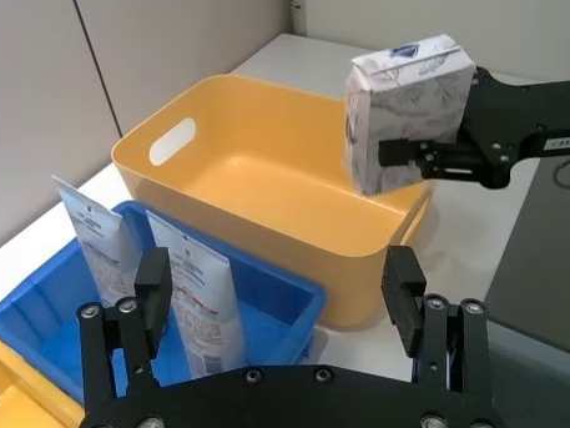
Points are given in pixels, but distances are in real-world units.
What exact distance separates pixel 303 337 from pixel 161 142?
0.408 meters

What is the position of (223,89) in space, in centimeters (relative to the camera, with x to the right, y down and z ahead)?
(-7.7, -15.6, 60.7)

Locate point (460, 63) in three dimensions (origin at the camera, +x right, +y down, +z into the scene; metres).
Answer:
(0.099, -0.085, 0.279)

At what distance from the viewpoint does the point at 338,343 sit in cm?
46.2

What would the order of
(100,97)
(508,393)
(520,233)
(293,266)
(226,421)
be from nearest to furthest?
(226,421) < (293,266) < (100,97) < (520,233) < (508,393)

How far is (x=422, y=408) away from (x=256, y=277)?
34.4 cm

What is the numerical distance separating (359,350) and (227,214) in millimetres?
175

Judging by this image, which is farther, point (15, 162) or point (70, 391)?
point (15, 162)

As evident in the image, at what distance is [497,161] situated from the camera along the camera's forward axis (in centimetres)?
28.8

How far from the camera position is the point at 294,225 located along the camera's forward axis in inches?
22.82

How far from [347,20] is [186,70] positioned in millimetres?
339

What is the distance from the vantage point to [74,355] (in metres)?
0.460

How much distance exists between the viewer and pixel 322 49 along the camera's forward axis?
0.948m

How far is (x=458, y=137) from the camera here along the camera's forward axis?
31.3 cm

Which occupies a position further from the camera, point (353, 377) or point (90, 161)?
point (90, 161)

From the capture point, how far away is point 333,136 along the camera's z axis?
1.855ft

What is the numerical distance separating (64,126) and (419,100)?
0.470m

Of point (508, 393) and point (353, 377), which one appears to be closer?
point (353, 377)

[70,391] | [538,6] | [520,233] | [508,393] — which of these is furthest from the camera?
[508,393]

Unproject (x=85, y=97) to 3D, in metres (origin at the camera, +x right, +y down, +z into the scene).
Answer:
(-0.255, -0.148, 0.610)

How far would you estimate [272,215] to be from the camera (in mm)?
594

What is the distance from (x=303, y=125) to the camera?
57.8 centimetres

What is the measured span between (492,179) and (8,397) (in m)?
0.435
